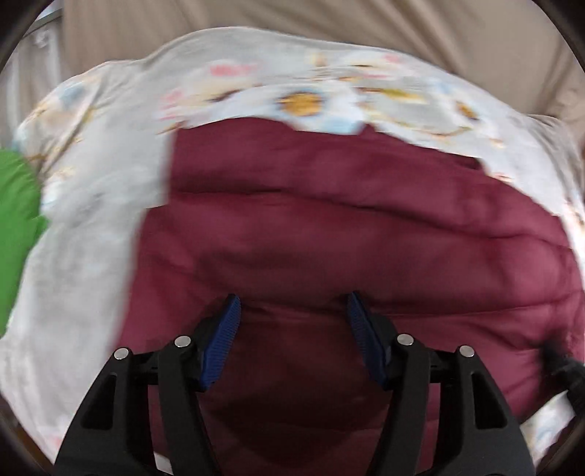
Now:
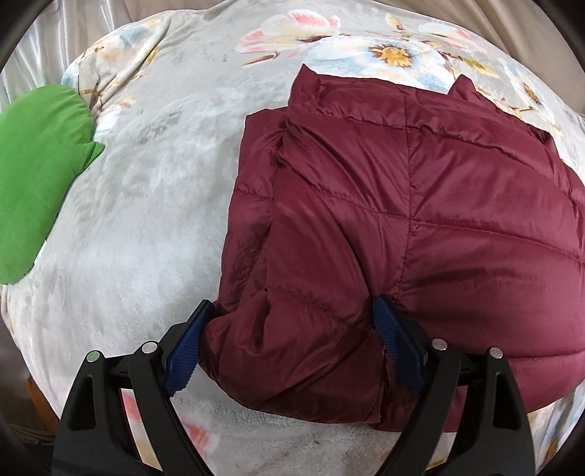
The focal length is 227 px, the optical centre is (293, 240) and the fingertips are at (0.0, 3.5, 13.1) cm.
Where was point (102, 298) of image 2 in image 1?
[63, 367]
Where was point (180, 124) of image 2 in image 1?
[101, 210]
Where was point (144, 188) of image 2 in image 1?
[78, 277]
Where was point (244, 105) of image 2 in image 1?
[149, 191]
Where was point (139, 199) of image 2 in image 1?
[75, 287]
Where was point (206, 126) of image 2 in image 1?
[120, 216]
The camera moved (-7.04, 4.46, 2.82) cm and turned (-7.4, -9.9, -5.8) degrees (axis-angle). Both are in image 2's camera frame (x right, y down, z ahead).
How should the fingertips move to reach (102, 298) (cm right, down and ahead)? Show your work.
Same point in image 1: (63, 367)
Lens distortion: too large to triangulate
Depth ≈ 13.8 cm
Right of the camera ≈ -16.4 cm
Down from the camera ≈ 5.1 cm
Offset = (right, down, depth) − fingertips = (-16.4, 5.1, 13.8) − (0.0, 3.5, 13.1) = (-16.4, 1.6, 0.7) cm
Between the fingers? no
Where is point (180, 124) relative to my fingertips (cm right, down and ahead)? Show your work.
Same point in image 1: (101, 210)
Lens distortion: too large to triangulate
Depth ≈ 21.7 cm
Right of the camera ≈ -13.3 cm
Down from the camera ≈ -13.6 cm
Offset = (right, down, depth) − fingertips = (-13.3, -13.6, 21.7) − (0.0, 3.5, 13.1) = (-13.3, -17.1, 8.6) cm
Between the fingers? no
